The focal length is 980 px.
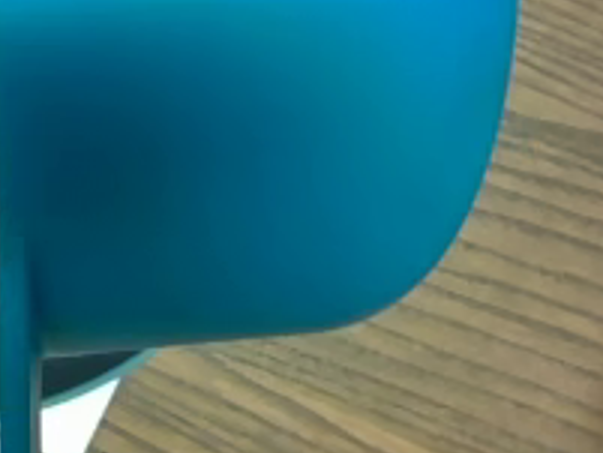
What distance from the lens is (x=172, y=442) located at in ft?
1.05

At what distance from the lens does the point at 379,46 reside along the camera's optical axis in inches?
3.14

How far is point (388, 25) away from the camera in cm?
7.9

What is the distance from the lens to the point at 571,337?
0.35 meters

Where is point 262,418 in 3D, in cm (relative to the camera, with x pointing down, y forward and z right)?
(6.2, 32.6, -1.4)

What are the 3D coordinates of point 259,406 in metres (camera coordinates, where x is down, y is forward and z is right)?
(0.058, 0.326, -0.015)

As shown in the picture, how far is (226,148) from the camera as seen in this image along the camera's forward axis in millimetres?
79

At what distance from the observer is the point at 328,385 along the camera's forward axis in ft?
1.08

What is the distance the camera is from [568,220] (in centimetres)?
34.7

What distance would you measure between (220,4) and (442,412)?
279 mm

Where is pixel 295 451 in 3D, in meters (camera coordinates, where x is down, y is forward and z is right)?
(0.073, 0.328, -0.004)

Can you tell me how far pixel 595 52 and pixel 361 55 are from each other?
0.29 m

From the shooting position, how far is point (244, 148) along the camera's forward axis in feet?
0.26

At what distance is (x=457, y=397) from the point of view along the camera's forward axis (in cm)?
33.9
